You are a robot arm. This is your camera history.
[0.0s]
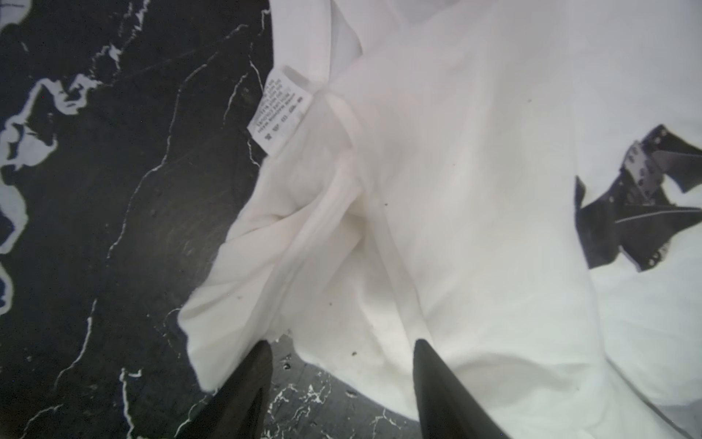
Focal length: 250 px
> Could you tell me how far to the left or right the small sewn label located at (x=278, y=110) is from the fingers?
3.0 centimeters to the left.
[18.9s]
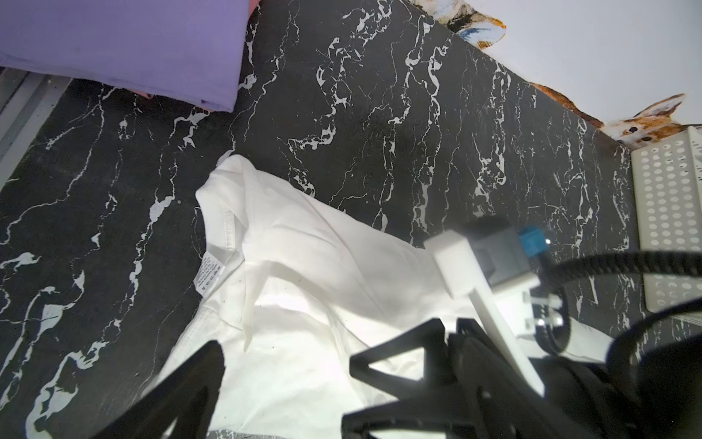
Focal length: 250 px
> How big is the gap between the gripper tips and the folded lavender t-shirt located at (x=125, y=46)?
29.1 centimeters.
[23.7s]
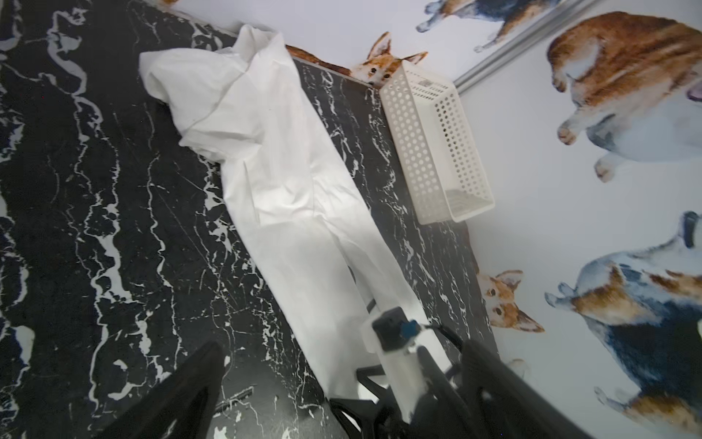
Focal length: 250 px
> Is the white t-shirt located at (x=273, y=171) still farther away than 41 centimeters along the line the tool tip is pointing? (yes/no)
No.
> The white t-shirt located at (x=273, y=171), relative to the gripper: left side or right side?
Left.
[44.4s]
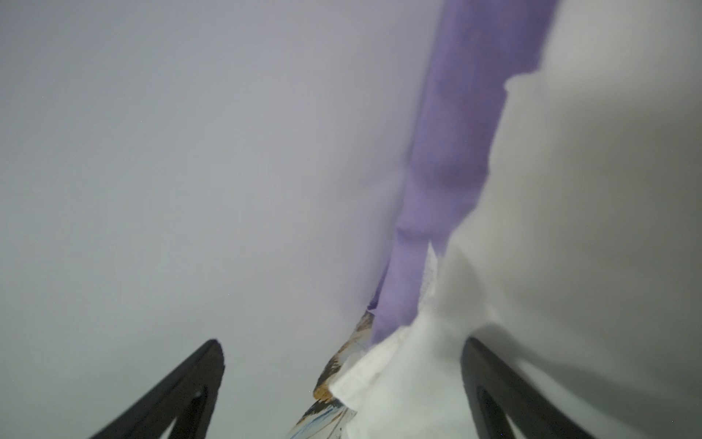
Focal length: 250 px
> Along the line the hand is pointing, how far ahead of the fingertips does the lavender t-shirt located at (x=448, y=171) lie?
6.1 centimeters.
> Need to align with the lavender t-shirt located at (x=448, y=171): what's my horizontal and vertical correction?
5.4 centimeters to the right, 4.9 centimeters up.
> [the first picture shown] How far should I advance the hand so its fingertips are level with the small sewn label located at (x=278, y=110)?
5.9 centimeters.
